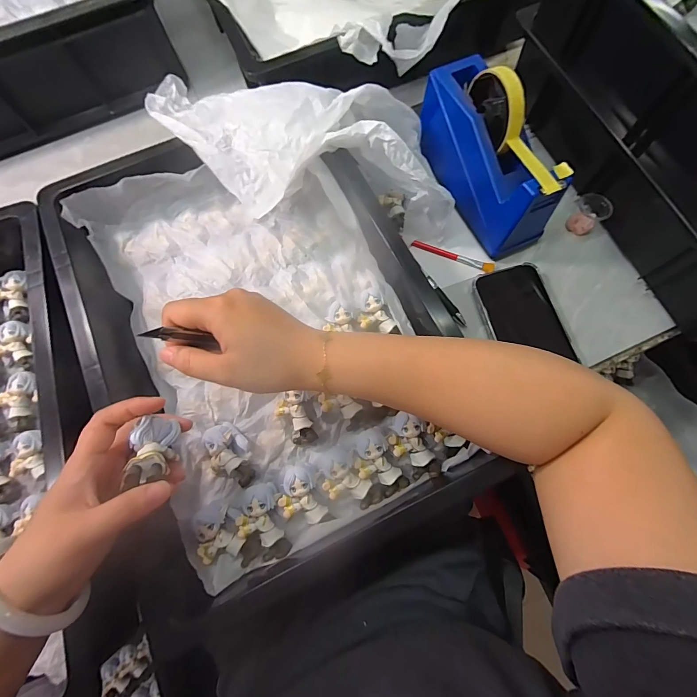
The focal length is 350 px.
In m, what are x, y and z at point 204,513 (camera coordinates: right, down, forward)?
(-0.123, 0.141, 0.296)

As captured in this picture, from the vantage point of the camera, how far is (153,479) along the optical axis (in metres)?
0.218

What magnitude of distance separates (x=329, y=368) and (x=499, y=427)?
0.119 meters

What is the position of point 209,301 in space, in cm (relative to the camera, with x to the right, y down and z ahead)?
(-8.8, -2.9, 21.9)

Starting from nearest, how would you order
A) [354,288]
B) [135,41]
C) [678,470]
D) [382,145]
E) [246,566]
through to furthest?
1. [678,470]
2. [246,566]
3. [382,145]
4. [354,288]
5. [135,41]

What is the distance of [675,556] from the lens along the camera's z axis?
17.6 cm

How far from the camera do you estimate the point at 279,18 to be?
1.593 feet

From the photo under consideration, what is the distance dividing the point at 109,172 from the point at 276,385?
0.325 m

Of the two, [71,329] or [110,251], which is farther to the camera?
[110,251]

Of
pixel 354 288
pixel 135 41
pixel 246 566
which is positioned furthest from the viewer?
pixel 135 41

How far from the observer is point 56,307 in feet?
1.032

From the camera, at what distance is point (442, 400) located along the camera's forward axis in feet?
0.754

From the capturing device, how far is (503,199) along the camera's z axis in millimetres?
370

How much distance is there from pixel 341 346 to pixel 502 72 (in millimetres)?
325

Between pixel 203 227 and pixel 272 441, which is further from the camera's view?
pixel 203 227

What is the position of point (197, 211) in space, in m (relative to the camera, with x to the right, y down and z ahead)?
(-0.183, -0.166, 0.419)

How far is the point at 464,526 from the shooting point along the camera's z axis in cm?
50.4

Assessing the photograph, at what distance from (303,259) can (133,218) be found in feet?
0.679

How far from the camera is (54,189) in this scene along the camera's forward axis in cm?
35.6

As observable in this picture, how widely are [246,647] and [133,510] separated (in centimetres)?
37.3

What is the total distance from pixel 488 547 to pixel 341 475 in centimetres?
28.5

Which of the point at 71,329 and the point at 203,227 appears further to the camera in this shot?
the point at 203,227

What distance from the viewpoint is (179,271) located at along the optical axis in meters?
0.387
